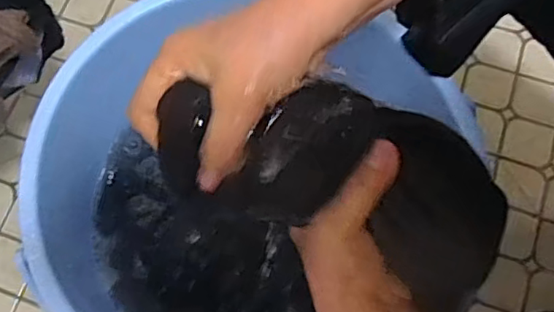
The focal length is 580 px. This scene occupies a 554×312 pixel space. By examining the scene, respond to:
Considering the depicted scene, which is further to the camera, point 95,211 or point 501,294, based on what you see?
point 501,294

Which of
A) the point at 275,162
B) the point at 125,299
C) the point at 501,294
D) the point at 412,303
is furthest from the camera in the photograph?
the point at 501,294

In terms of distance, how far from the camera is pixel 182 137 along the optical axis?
608 millimetres

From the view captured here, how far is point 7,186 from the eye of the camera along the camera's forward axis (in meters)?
0.806

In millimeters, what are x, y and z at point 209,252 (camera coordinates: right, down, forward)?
(-71, 100, 599)

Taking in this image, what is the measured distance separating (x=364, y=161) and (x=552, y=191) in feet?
2.166

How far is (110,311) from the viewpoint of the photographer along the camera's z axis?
1.834 feet

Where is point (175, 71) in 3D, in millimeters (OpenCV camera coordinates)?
(-58, -48, 324)

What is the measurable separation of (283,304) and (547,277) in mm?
427

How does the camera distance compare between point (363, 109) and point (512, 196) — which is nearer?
point (363, 109)

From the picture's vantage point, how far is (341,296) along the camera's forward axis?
32.7 cm

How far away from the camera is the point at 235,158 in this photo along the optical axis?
31.1cm

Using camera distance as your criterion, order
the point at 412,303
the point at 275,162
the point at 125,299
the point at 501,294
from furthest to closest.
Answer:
the point at 501,294 → the point at 125,299 → the point at 412,303 → the point at 275,162

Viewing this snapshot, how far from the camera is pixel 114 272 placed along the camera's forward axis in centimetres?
57.8

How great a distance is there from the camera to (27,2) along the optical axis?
576 millimetres

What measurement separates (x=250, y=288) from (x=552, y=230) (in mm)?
483

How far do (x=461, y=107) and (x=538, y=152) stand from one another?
44.4 centimetres

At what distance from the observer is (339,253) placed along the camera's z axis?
323 mm

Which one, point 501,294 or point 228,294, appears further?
point 501,294

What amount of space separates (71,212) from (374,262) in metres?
0.364

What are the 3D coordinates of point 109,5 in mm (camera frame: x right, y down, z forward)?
(-274, -247, 922)

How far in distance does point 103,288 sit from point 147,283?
0.045 meters

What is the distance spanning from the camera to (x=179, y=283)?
58.6 cm
